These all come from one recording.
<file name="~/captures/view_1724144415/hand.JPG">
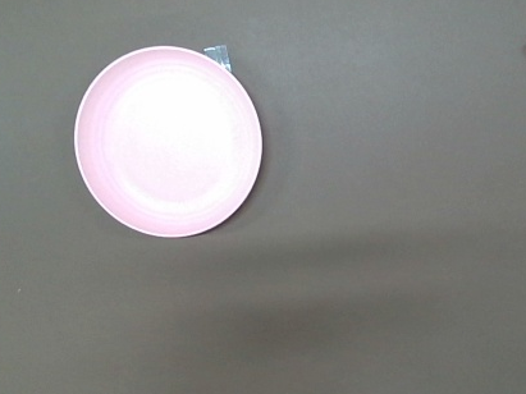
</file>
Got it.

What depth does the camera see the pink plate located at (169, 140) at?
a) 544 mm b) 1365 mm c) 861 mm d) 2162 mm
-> a
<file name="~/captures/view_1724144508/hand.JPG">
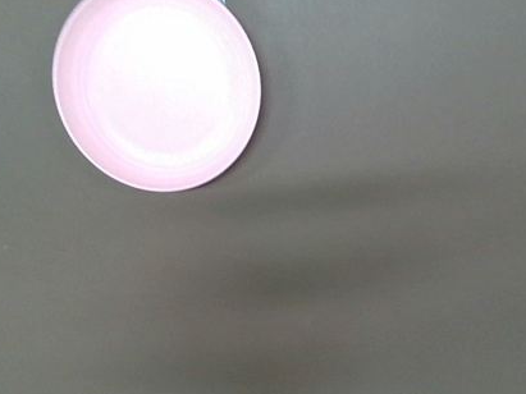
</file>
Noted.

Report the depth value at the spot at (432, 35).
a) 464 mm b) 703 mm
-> a
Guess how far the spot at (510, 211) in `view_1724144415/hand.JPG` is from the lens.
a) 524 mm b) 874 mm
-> a
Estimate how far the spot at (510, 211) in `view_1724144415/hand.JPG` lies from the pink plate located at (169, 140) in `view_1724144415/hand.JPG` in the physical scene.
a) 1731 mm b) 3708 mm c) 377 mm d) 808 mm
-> c
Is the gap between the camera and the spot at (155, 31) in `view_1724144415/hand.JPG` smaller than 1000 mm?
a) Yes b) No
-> a
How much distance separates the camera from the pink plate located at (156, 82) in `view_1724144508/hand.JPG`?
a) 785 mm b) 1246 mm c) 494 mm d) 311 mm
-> c
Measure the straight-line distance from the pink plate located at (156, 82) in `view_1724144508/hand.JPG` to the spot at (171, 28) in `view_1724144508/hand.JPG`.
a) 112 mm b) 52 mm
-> b
